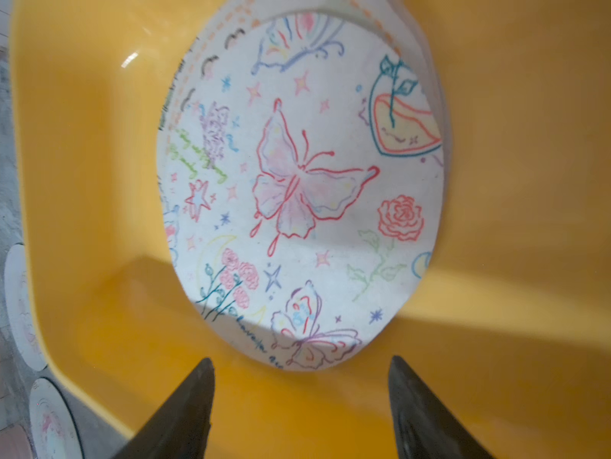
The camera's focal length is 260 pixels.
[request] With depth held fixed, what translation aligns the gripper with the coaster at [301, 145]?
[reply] 0.1 inches left / 2.5 inches up
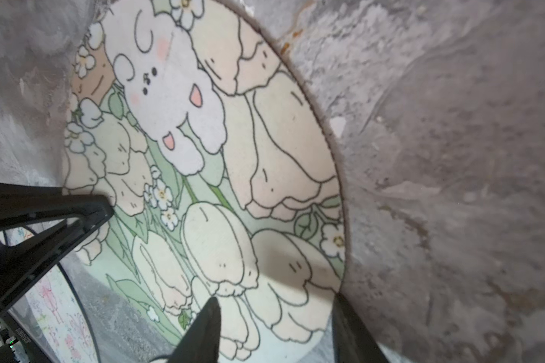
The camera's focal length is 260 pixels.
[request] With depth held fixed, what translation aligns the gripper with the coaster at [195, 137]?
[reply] 1.5 inches left / 1.9 inches up
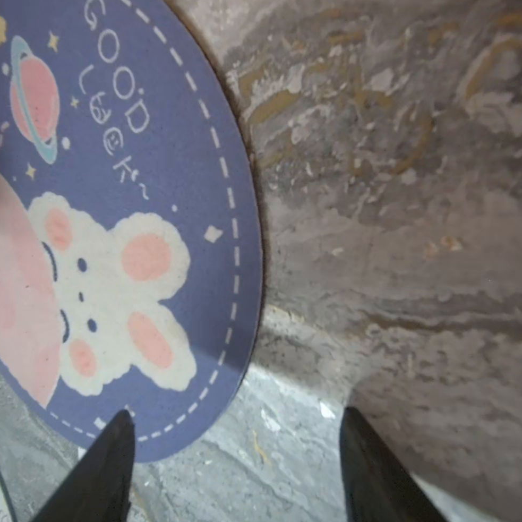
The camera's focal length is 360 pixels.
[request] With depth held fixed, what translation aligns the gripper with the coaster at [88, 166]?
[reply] 2.1 inches left / 2.0 inches up
